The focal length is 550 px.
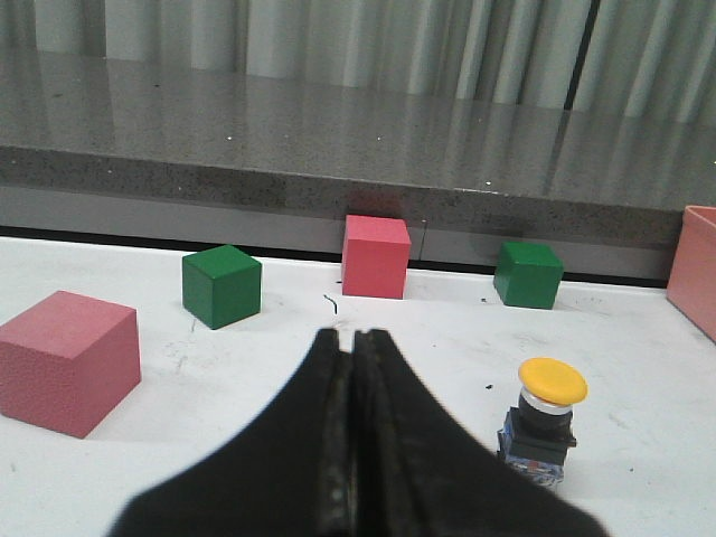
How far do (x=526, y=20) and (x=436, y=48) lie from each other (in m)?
0.182

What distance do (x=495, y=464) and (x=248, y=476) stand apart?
0.030 metres

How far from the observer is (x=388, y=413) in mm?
83

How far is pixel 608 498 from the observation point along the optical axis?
1.115 feet

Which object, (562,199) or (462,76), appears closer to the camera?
(562,199)

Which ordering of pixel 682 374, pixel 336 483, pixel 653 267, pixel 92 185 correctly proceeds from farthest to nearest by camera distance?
pixel 653 267 > pixel 92 185 > pixel 682 374 > pixel 336 483

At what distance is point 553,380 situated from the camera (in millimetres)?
317

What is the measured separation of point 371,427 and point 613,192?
59.6 centimetres

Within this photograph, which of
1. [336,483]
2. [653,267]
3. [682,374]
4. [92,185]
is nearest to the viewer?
[336,483]

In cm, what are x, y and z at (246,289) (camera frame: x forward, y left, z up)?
(46.1, 9.4, -3.8)

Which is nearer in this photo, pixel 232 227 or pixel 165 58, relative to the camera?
pixel 232 227

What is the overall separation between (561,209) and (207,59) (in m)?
0.824

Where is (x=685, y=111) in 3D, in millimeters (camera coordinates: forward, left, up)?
(1183, -698, 283)

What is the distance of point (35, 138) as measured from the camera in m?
0.560

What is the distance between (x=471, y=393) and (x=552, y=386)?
0.111 meters

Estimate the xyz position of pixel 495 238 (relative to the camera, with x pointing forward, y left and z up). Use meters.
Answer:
(0.586, -0.145, 0.005)

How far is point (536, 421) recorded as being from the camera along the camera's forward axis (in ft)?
1.043

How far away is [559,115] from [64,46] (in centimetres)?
98.6

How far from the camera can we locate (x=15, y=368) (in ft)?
1.058

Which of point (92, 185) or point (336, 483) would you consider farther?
point (92, 185)

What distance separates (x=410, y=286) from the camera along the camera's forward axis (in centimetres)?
55.6

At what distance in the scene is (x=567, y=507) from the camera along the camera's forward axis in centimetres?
6.1

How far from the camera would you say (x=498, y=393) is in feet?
1.378
